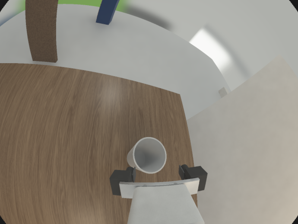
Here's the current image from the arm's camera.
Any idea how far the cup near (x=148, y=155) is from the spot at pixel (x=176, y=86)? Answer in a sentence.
distance from the cup near (x=148, y=155) to the spot at pixel (x=176, y=86) is roughly 1.72 m
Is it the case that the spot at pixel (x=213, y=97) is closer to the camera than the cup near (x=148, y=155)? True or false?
False
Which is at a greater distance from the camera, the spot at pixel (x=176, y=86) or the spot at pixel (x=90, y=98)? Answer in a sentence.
Of the spot at pixel (x=176, y=86) and the spot at pixel (x=90, y=98), the camera is farther from the spot at pixel (x=176, y=86).
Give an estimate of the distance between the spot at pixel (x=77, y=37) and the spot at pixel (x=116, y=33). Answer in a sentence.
The vector from the spot at pixel (x=77, y=37) to the spot at pixel (x=116, y=33) has a length of 0.81 m.
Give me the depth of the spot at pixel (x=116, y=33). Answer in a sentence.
In camera coordinates, the spot at pixel (x=116, y=33) has a depth of 1.85 m.
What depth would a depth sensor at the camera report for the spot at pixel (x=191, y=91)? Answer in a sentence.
The spot at pixel (x=191, y=91) lies at roughly 2.00 m from the camera.
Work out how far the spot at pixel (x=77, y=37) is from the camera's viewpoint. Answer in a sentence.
From where the picture was taken, the spot at pixel (x=77, y=37) is about 1.35 m away.
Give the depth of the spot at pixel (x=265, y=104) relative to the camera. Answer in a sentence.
The spot at pixel (x=265, y=104) appears at a camera distance of 0.32 m.
